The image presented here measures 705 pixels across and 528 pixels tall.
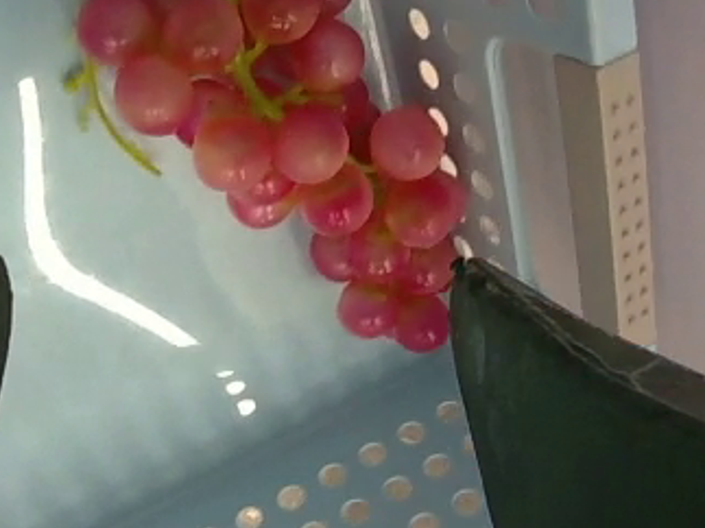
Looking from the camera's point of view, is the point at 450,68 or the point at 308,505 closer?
the point at 450,68

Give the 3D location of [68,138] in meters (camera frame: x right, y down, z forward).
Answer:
(-0.074, -0.032, 0.212)

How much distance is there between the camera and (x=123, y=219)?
23.0 centimetres

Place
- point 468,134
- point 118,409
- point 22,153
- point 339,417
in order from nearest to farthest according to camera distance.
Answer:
point 22,153 → point 468,134 → point 118,409 → point 339,417

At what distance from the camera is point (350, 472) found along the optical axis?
28.0 centimetres

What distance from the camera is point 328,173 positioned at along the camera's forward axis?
198mm

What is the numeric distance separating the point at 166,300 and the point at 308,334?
52mm

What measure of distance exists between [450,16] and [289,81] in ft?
0.143

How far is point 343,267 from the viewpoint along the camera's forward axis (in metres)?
0.240

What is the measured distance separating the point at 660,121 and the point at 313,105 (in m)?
0.085

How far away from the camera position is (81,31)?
188 mm

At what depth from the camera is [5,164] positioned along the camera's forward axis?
207mm

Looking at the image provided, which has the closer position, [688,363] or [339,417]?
[688,363]

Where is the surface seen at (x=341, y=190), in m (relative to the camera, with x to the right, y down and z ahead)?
(-0.003, -0.018, 0.208)

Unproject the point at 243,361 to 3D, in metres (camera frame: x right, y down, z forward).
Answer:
(-0.035, 0.030, 0.272)

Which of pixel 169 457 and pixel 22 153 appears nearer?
pixel 22 153

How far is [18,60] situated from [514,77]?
0.394ft

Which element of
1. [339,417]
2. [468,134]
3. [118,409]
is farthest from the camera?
[339,417]

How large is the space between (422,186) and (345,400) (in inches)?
4.12

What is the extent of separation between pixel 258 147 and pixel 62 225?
6.6 centimetres

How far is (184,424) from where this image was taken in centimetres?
27.2

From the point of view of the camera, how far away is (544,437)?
111 mm

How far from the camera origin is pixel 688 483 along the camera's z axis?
78 millimetres
